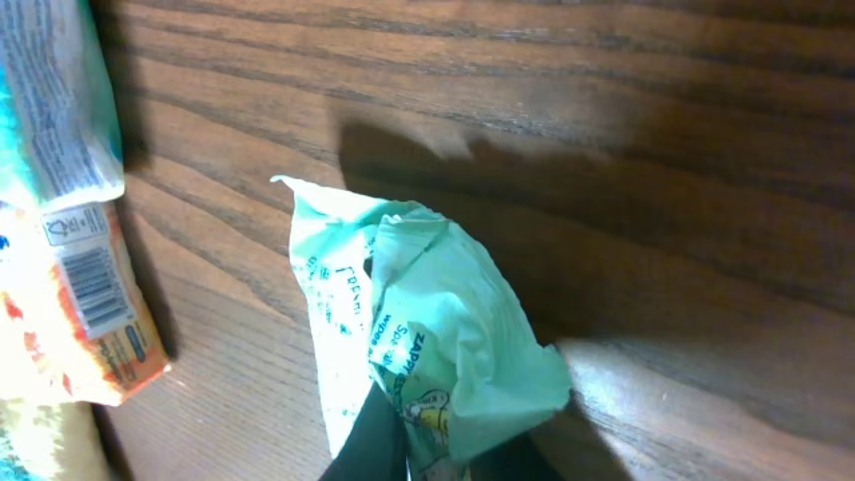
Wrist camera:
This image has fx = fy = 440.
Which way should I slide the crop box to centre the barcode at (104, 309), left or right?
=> left
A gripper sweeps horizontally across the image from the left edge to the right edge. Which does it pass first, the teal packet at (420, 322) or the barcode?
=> the barcode
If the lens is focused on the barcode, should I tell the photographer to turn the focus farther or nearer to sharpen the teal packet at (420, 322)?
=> nearer
